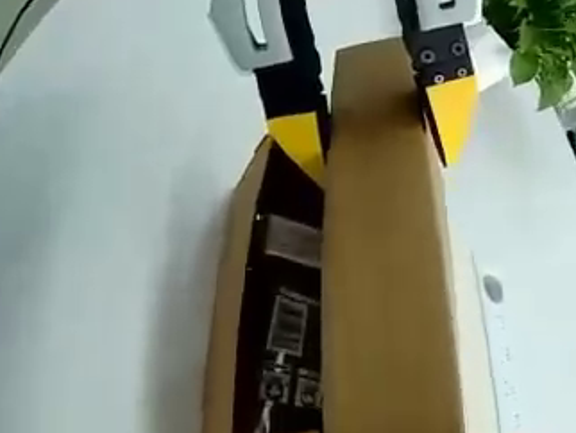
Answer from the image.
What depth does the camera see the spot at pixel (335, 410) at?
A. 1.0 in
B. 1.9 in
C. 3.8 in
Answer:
C
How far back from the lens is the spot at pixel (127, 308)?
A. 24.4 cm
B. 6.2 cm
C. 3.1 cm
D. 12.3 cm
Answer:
A
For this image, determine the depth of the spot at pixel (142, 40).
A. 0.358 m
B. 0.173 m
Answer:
A
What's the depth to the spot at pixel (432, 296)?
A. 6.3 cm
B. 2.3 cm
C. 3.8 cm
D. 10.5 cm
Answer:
D
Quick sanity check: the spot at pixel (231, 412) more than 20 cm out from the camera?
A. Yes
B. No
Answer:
B
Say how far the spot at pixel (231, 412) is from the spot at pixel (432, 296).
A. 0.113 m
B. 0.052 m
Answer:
A
